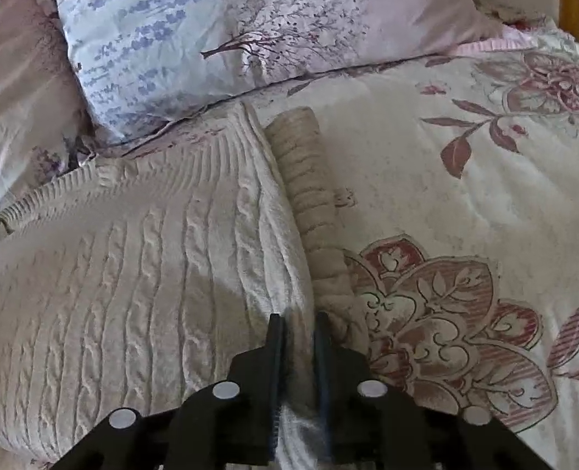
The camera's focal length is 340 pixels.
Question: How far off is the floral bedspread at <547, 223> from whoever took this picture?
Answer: approximately 0.134 m

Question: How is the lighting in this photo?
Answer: The lighting is soft and rather dim, with no harsh shadows.

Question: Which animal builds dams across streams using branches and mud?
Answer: The beaver.

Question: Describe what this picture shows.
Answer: A black gripper is holding the edge of a beige cable-knit garment lying on a floral bedspread, with patterned pillows or cushions behind it.

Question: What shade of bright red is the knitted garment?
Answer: It's beige, not red.

